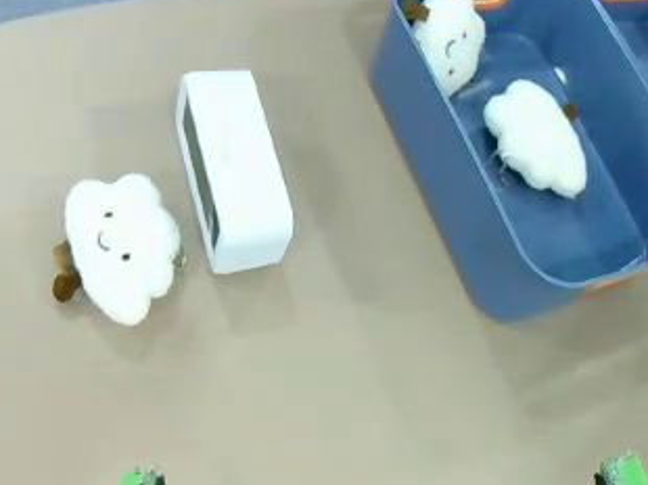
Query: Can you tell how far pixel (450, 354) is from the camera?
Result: 54.2 cm
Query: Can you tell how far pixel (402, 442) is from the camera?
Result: 50.5 cm
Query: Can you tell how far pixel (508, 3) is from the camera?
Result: 64.8 cm
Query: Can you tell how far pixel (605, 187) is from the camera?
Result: 63.9 cm
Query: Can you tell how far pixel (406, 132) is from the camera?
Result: 58.9 cm
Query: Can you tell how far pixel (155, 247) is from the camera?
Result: 47.6 cm
